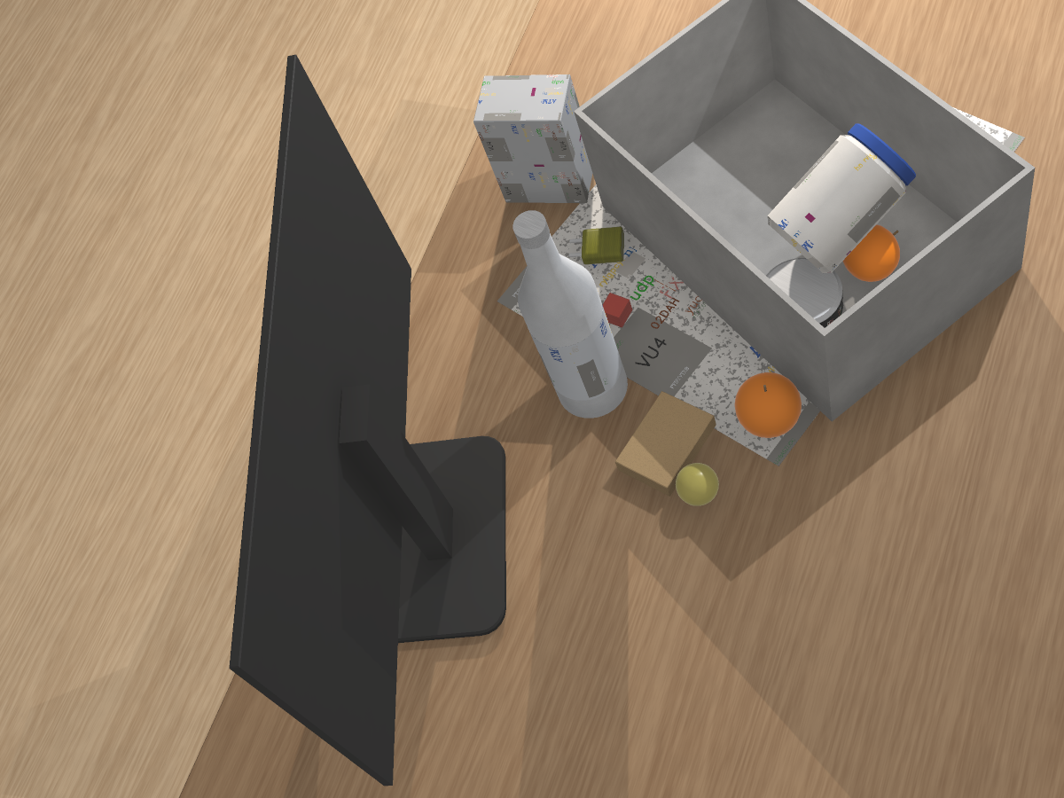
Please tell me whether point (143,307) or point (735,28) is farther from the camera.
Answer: Point (143,307).
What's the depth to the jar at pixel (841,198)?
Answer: Roughly 1.39 m.
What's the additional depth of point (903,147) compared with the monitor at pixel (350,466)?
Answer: Roughly 0.25 m.
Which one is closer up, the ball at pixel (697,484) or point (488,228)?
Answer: The ball at pixel (697,484).
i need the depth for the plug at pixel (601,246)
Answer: Roughly 1.57 m.
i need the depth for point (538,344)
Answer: Roughly 1.38 m.
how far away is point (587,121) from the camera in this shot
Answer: Roughly 1.46 m.
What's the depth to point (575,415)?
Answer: Roughly 1.50 m.
